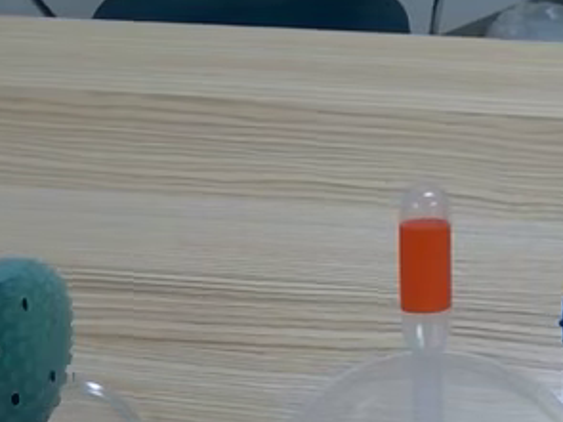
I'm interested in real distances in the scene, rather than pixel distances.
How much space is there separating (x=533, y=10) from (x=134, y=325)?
156.1 cm

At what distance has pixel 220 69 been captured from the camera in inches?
17.58

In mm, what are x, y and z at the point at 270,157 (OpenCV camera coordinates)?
(-5, -26, 387)

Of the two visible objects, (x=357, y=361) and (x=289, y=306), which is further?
(x=289, y=306)

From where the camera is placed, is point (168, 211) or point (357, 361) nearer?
point (357, 361)

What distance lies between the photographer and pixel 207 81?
0.438 metres

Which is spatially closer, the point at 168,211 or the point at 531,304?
the point at 531,304

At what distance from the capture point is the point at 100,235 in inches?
14.12

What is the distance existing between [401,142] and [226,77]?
0.113m

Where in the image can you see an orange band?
(426, 264)

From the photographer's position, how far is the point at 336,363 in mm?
294

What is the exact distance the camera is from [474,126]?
1.285ft

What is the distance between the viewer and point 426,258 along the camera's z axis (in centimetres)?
16.7

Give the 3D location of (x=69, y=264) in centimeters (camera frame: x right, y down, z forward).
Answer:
(-9.3, 2.5, 34.7)

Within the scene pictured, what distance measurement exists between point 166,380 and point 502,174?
0.618 ft

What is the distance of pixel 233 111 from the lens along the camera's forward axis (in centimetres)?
41.7

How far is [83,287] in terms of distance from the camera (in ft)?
1.105

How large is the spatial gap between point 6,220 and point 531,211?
0.248m
